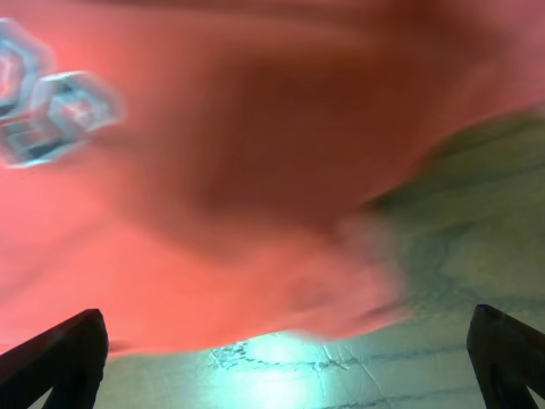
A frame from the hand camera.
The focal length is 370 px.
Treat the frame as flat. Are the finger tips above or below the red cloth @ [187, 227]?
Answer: below
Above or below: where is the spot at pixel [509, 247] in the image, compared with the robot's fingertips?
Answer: above
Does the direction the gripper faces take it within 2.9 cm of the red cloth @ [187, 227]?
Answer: nope
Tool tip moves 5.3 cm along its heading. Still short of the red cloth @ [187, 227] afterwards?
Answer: yep
